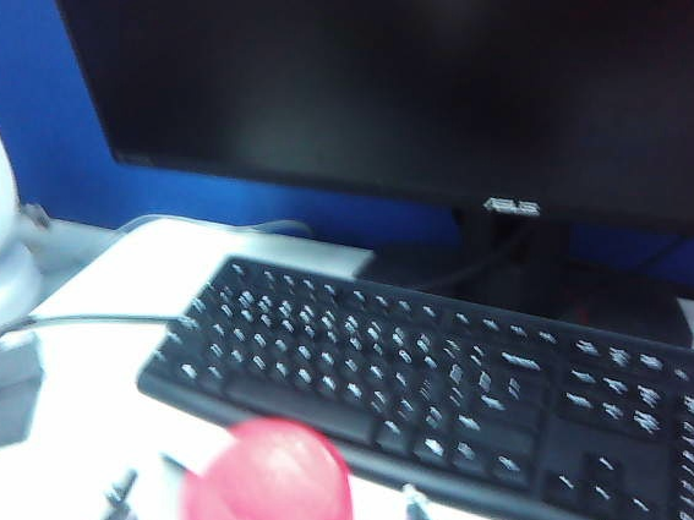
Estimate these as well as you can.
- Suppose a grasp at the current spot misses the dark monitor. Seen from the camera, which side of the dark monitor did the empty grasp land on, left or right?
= left
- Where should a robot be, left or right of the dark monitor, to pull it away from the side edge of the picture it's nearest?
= left
